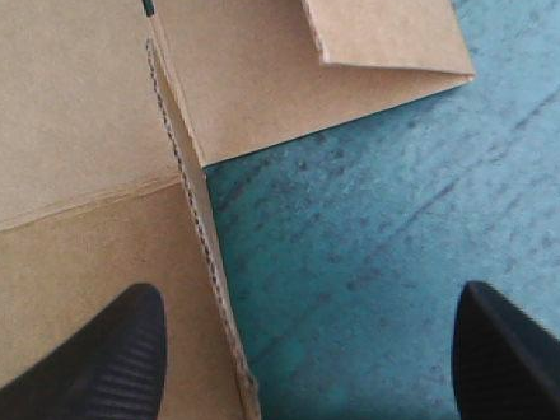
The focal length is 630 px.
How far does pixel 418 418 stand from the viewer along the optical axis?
22.0cm

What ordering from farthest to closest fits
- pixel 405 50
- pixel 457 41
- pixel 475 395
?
1. pixel 457 41
2. pixel 405 50
3. pixel 475 395

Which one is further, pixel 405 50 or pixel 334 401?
pixel 334 401

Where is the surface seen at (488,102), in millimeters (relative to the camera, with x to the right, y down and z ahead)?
(74, -38, 220)

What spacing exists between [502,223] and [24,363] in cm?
17.3

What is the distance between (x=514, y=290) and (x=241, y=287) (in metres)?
0.095

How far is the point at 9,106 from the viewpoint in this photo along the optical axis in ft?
0.769

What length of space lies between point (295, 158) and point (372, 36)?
0.080m

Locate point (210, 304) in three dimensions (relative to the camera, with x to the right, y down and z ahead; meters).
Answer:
(-0.024, 0.033, 0.223)

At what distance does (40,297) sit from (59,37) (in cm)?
9.5

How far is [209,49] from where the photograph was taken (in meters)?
0.228

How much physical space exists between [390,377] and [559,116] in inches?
4.28

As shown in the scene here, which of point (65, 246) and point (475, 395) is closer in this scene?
point (475, 395)

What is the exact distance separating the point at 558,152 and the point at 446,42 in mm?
59

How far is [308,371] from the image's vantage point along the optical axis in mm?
224

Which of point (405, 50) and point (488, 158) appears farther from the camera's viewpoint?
point (488, 158)

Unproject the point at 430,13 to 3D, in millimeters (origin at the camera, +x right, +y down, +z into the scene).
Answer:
(48, -63, 196)

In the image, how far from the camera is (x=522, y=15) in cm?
22.0

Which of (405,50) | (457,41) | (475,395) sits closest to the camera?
(475,395)

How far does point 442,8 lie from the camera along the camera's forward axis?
208 mm

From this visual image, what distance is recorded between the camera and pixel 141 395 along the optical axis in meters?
0.110

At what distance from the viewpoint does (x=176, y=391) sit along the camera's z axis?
0.224 metres

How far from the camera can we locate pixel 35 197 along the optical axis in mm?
232
